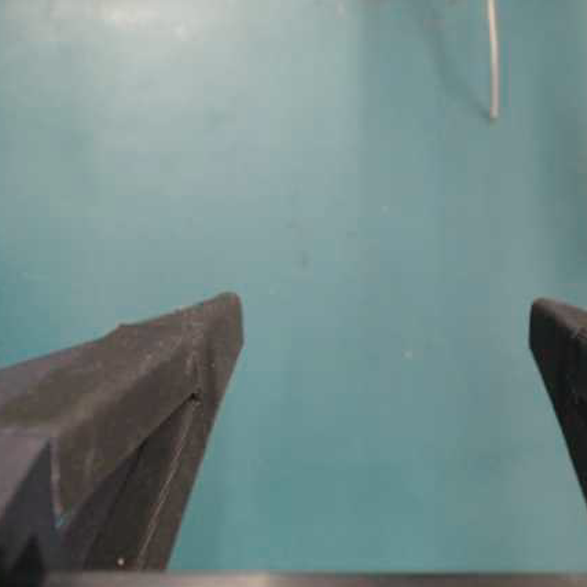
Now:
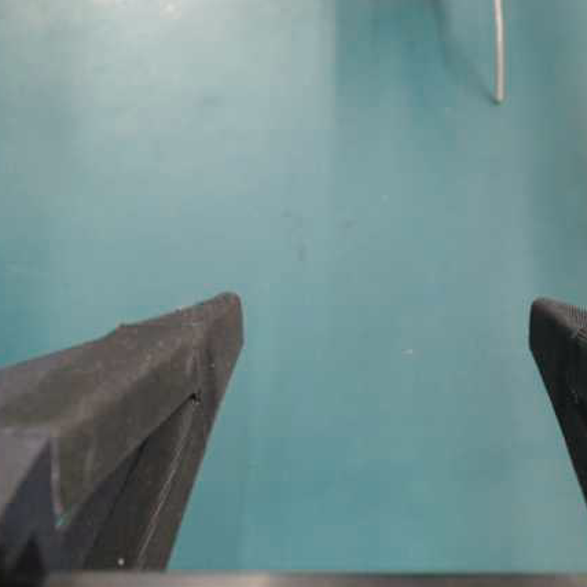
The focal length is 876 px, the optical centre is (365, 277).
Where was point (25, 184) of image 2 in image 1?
[41, 195]
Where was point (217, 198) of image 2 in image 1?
[226, 209]
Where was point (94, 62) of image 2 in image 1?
[107, 80]
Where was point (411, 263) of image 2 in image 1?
[412, 270]
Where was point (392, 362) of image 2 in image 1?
[394, 364]
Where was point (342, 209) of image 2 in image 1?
[346, 220]
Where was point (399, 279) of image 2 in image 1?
[400, 286]
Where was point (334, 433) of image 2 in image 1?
[339, 432]
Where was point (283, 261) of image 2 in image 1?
[289, 269]
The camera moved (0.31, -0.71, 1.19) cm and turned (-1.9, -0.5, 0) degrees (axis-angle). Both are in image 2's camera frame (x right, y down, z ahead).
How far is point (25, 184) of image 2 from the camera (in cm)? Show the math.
Match in image 1: (41, 195)
Lens distortion: small
Corrected for the turn = (41, 195) rotated by (1.9, 0.5, 0) degrees = (48, 166)
Shift in x = 48 − 25 = 23 px
Pixels from centre = 48 − 365 = -317 px
Depth = (focal length × move right − pixels from centre × move ahead) / shift = (876 × 0.31 − (-317) × 1.19) / 23 = (271.56 − (-377.23)) / 23 = 648.79 / 23 = 28.2 cm
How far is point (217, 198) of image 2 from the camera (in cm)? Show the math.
Match in image 1: (226, 209)
Lens distortion: small
Corrected for the turn = (226, 209) rotated by (1.9, 0.5, 0) degrees = (233, 180)
Shift in y = 180 − 198 = -18 px
Pixels from centre = 180 − 277 = -97 px
Depth = (focal length × move down − pixels from centre × move ahead) / shift = (876 × (-0.71) − (-97) × 1.19) / (-18) = (-621.96 − (-115.43)) / (-18) = -506.53 / (-18) = 28.1 cm
